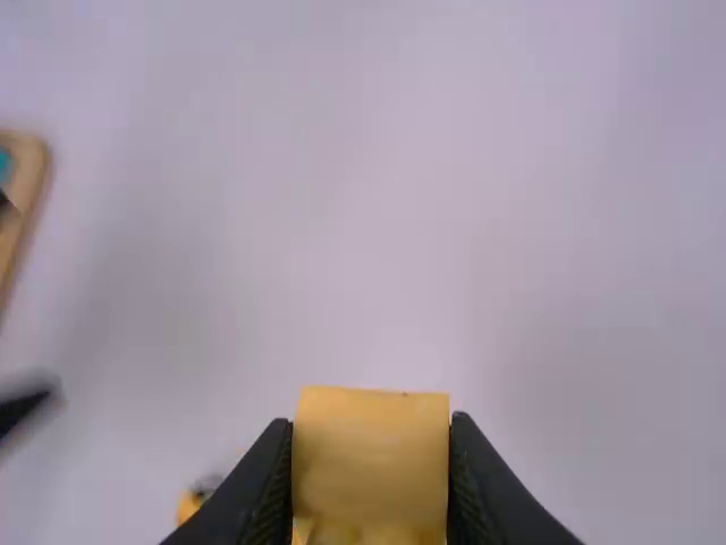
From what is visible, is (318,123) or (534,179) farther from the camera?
(318,123)

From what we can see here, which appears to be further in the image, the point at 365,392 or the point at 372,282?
the point at 372,282

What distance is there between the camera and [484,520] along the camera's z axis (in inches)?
2.43

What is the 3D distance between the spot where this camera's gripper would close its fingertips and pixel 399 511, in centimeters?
1.6

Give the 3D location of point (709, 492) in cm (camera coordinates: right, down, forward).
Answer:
(15.2, 9.4, 19.4)

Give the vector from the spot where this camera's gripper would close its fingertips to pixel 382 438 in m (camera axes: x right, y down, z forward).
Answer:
(0.003, -0.004, -0.010)

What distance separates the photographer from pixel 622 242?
227 millimetres

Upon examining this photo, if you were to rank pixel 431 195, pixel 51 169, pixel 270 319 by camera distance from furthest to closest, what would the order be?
1. pixel 51 169
2. pixel 270 319
3. pixel 431 195

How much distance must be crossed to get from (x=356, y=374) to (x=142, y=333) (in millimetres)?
192

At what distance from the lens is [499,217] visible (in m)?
0.255

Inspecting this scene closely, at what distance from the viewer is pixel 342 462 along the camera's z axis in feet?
0.283

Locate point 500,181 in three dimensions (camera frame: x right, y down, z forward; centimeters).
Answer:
(7.9, -5.6, 25.9)

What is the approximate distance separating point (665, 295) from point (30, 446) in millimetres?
494

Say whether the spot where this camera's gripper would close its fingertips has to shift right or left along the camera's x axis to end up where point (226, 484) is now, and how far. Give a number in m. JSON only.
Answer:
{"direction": "left", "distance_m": 0.021}

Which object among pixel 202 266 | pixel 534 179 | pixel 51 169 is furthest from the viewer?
pixel 51 169

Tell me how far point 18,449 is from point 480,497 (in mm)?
478

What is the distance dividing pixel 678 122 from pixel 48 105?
1.883 feet

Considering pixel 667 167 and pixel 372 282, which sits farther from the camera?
pixel 372 282

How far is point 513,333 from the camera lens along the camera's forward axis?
0.788ft

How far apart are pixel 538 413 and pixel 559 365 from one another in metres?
0.027

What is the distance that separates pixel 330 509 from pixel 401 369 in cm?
17.8

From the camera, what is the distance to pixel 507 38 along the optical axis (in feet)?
0.899

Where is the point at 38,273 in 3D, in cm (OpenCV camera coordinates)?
(-31.8, -0.5, 42.9)

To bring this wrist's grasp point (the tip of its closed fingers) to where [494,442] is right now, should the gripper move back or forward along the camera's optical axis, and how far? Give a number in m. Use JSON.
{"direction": "forward", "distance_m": 0.139}

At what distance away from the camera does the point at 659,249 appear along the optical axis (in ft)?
0.720

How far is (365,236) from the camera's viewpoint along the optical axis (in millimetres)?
288

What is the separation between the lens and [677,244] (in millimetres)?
216
